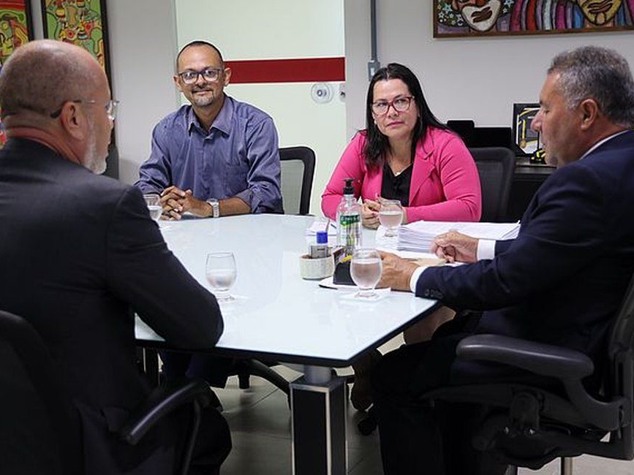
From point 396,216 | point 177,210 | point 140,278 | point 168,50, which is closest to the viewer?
point 140,278

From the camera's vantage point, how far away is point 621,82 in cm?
193

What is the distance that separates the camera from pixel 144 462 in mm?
1647

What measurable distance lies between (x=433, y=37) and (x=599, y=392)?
10.2ft

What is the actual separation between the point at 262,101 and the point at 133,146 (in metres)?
0.91

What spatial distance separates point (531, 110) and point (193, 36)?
8.14ft

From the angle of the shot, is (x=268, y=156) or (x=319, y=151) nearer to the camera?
(x=268, y=156)

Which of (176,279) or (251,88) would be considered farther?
(251,88)

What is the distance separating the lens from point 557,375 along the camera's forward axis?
1744mm

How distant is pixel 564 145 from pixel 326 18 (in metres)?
3.76

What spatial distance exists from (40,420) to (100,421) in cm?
13

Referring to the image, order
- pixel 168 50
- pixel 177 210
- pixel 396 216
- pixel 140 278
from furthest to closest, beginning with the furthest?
pixel 168 50
pixel 177 210
pixel 396 216
pixel 140 278

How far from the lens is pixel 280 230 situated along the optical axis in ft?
9.68

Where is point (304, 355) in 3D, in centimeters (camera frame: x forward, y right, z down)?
(167, -2, 23)

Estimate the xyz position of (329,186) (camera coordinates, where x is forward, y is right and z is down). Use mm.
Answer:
(3209, 46, -189)

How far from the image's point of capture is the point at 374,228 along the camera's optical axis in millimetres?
2902

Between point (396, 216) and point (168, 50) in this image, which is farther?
point (168, 50)

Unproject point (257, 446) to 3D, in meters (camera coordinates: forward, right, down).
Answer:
(2.94, -0.20, 0.72)

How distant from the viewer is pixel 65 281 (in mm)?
1519

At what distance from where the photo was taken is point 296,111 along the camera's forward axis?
18.9 ft

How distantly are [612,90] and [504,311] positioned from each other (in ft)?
1.84

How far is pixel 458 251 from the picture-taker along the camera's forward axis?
91.9 inches

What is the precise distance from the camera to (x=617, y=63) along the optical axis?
6.37ft
